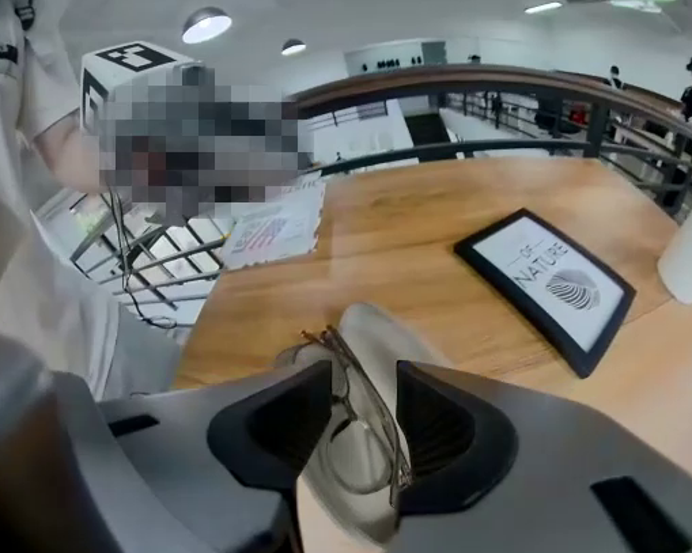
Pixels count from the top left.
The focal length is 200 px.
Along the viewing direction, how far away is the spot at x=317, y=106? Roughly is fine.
About 18 inches from the camera.
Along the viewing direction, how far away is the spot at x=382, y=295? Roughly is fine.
About 10 inches from the camera.
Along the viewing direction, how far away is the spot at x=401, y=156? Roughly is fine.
About 22 inches from the camera.
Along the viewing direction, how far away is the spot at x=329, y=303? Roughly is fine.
About 10 inches from the camera.
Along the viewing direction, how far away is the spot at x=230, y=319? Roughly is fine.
About 12 inches from the camera.
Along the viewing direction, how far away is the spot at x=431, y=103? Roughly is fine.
About 200 inches from the camera.
